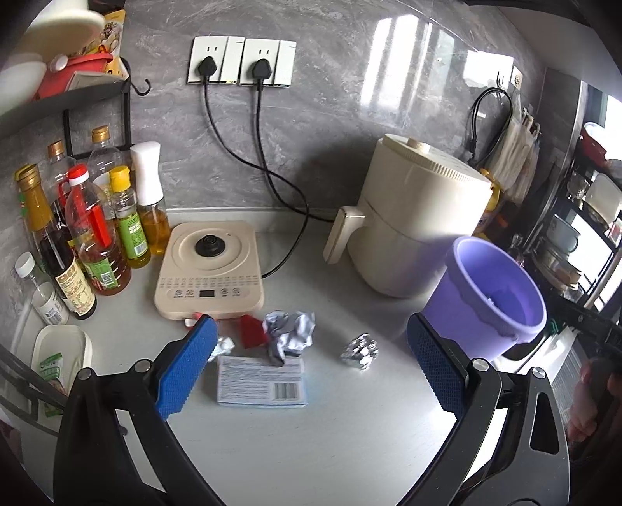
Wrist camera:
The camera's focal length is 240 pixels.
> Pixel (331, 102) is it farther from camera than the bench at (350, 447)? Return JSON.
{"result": true}
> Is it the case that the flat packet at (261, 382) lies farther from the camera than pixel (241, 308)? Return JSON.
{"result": false}
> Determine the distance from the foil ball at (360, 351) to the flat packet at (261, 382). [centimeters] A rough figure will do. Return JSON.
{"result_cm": 13}
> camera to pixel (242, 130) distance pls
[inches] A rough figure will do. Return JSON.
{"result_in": 15}
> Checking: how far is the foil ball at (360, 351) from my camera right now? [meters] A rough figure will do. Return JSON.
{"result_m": 0.29}
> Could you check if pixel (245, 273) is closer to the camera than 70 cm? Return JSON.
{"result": true}
